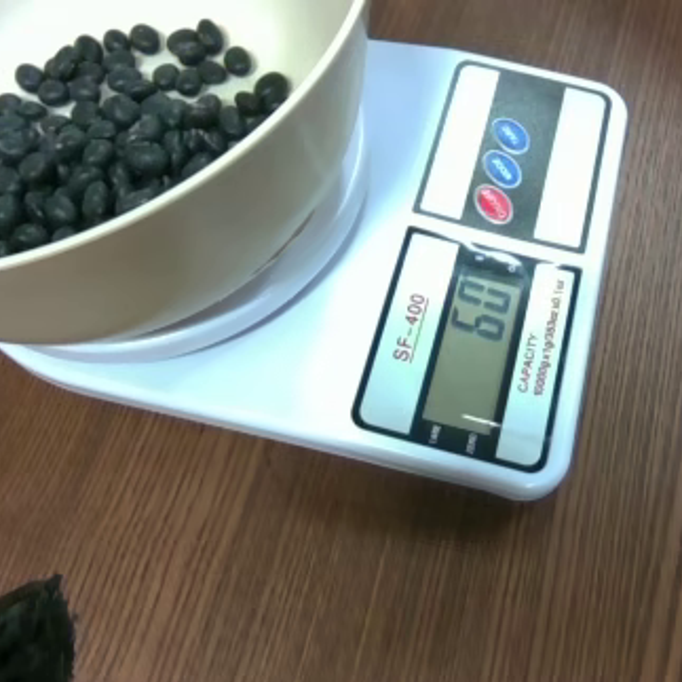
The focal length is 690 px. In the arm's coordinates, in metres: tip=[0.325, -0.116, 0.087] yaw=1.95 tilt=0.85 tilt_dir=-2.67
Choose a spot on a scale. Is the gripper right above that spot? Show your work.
Scale: at (393, 351)
Spot straight below the gripper: (444, 644)
Gap right in the image: about -0.013 m
Gap up in the image: about 0.079 m
Image right, in the arm's axes = (cos(yaw), sin(yaw)) = (cos(1.95), sin(1.95)) = (-0.370, 0.929)
Image up, in the arm's axes = (-sin(yaw), cos(yaw)) = (-0.929, -0.370)
Move = gap right * image right + gap up * image up = -0.013 * (-0.370, 0.929) + 0.079 * (-0.929, -0.370) = (-0.069, -0.041) m
New position = tip + move = (0.325, -0.116) + (-0.069, -0.041) = (0.256, -0.157) m
Distance to move = sqrt((-0.069)^2 + (-0.041)^2) = 0.080 m
Lined up (within 0.02 m)? 0.080 >= 0.02, so no
